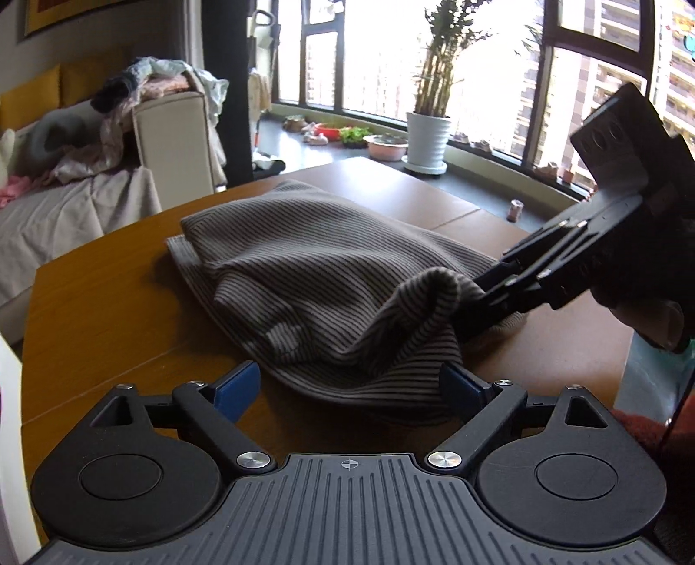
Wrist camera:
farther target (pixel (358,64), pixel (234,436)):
pixel (358,64)
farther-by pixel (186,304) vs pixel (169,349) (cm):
4
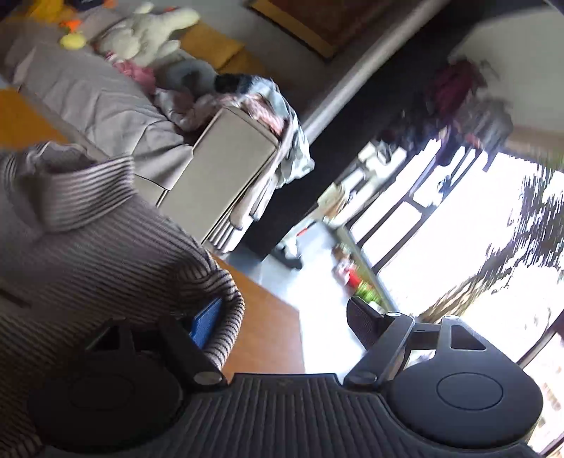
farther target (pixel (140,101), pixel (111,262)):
pixel (140,101)
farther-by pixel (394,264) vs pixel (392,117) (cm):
151
